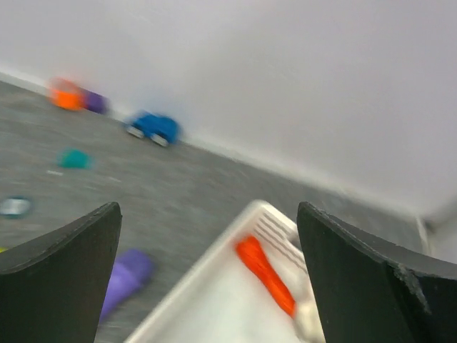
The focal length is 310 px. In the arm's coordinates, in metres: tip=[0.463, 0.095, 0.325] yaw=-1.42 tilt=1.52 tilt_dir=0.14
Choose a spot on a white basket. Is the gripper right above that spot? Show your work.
White basket: at (218, 307)
Spot straight below the gripper: (172, 327)
Gap right in the picture ≈ 0.062 m
Gap up in the picture ≈ 0.026 m
Picture right, in the arm's axes = (cos(yaw), sin(yaw)) = (cos(-1.42), sin(-1.42)) = (0.150, -0.989)
Picture up, in the arm's axes = (-sin(yaw), cos(yaw)) = (0.989, 0.150)
Move = gap right * picture right + gap up * picture up = 0.062 * (0.150, -0.989) + 0.026 * (0.989, 0.150) = (0.035, -0.057) m
Goal = tip + move = (0.463, 0.095) + (0.035, -0.057) = (0.498, 0.038) m
Length of the move = sqrt(0.035^2 + (-0.057)^2) = 0.067 m
Lined up (within 0.02 m)? 0.067 >= 0.02, so no
